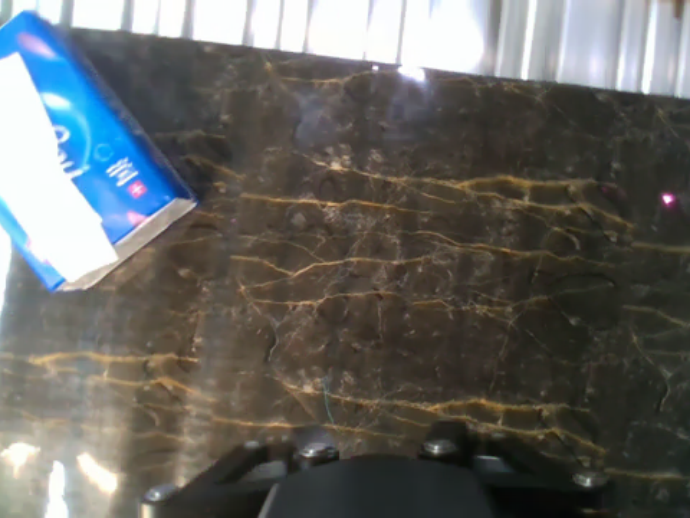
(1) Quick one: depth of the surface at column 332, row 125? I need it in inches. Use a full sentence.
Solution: The distance from the camera to the surface at column 332, row 125 is 16.8 inches.
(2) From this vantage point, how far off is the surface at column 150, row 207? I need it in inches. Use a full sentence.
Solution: In this image, the depth of the surface at column 150, row 207 is roughly 15.3 inches.
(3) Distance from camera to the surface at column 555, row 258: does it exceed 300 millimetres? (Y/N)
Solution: Y
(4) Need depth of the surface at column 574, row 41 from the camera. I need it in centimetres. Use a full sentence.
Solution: The surface at column 574, row 41 lies at roughly 41.7 centimetres from the camera.
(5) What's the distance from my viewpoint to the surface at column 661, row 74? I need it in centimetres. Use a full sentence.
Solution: The depth of the surface at column 661, row 74 is 41.4 centimetres.
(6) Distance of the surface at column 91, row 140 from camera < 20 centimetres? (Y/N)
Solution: N
